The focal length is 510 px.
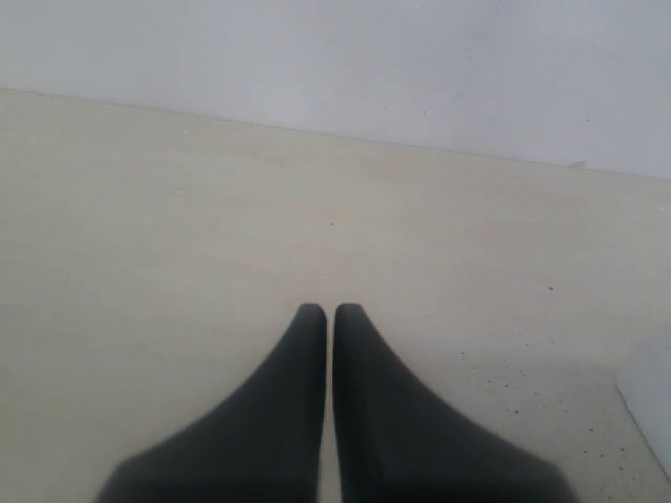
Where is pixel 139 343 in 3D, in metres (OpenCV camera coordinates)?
(-0.129, 0.077, 0.347)

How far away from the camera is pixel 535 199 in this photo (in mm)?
616

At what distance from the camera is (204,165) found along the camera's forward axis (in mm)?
565

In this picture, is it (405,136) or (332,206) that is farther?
(405,136)

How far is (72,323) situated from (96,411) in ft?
0.254

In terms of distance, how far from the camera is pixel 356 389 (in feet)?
0.259

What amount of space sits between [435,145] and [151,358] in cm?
48.0

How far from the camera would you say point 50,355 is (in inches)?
12.95

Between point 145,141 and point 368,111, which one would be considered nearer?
point 145,141

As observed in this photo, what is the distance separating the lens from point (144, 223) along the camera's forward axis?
45.8 centimetres

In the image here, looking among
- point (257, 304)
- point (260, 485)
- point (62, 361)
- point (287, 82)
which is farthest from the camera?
point (287, 82)

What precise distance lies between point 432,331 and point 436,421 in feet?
1.112

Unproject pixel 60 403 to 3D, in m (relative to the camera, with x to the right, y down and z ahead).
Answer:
(-0.158, 0.102, 0.302)

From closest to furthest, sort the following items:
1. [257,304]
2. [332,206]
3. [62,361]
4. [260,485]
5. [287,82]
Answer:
[260,485] → [62,361] → [257,304] → [332,206] → [287,82]

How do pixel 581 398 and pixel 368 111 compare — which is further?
pixel 368 111

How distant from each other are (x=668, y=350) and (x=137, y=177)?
48.2 centimetres

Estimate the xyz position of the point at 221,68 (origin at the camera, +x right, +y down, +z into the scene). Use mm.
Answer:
(-135, -193, 627)

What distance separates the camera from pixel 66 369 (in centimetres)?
32.2

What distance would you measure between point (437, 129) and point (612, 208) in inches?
9.12

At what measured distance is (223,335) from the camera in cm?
36.2

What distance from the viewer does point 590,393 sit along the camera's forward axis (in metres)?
0.368

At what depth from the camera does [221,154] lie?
23.22 inches

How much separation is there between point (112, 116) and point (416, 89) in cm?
37.3
